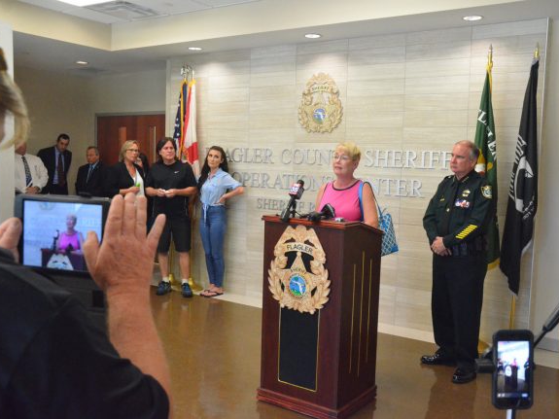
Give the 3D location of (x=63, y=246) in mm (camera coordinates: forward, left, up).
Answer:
(2401, 908, -155)

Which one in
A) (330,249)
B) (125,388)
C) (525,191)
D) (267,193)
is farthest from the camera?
(267,193)

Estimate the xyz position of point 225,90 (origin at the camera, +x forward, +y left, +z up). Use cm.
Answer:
(629, 60, 131)

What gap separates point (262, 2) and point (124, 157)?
7.43ft

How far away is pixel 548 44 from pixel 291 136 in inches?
97.8

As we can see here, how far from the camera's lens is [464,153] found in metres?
3.97

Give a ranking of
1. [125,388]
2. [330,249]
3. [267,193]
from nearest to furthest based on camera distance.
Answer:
[125,388], [330,249], [267,193]

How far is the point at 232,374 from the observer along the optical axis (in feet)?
12.9

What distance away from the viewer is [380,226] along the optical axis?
3882mm

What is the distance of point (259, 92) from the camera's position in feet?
19.8

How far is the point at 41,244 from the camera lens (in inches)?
94.9

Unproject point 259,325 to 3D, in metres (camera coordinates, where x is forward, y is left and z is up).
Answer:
(5.13, 0.18, -1.04)

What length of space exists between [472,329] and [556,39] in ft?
7.86

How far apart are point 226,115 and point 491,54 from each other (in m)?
2.88

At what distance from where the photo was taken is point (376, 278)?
139 inches

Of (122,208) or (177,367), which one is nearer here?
(122,208)

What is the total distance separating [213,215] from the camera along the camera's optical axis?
20.0 feet

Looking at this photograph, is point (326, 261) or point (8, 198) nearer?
point (326, 261)

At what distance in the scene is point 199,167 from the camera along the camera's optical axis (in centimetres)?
648

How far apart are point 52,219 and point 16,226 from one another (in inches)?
51.8

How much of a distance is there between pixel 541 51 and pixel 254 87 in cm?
283

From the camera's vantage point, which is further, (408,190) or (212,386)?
(408,190)

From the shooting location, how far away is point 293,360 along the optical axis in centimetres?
331
